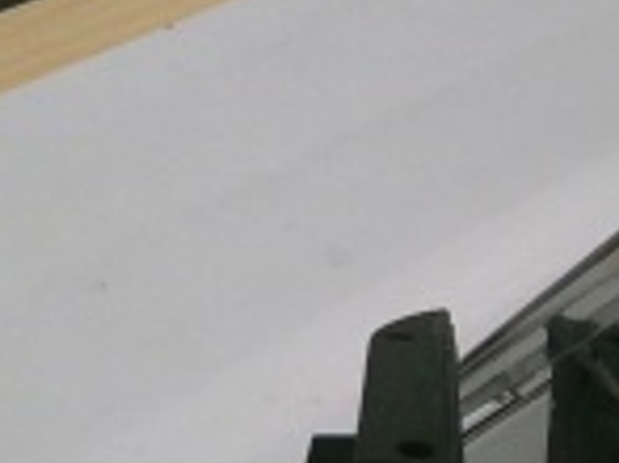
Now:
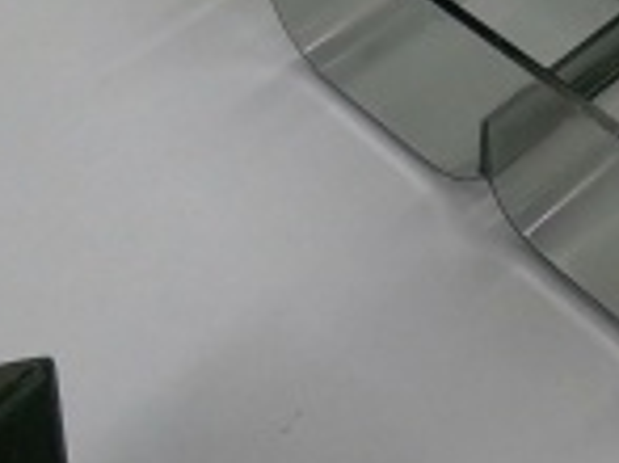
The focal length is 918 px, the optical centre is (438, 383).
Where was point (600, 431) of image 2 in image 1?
out of view
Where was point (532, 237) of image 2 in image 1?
out of view
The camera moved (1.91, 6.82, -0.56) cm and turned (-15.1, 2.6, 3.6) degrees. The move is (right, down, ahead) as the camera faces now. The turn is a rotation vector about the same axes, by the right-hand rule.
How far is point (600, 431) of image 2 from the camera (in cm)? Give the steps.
Match in image 1: out of view, so can't triangulate
Depth: about 15.5 cm
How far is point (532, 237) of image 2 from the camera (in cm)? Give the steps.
Match in image 1: out of view, so can't triangulate
Depth: about 16.5 cm
